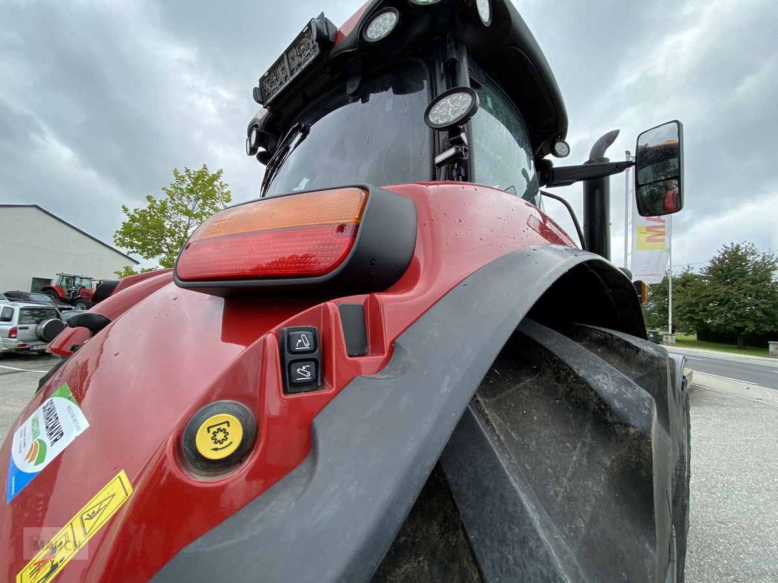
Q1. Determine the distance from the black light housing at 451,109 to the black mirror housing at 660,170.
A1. 1.04 meters

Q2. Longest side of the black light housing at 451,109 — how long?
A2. 0.13 meters

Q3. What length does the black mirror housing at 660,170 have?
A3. 0.33 meters

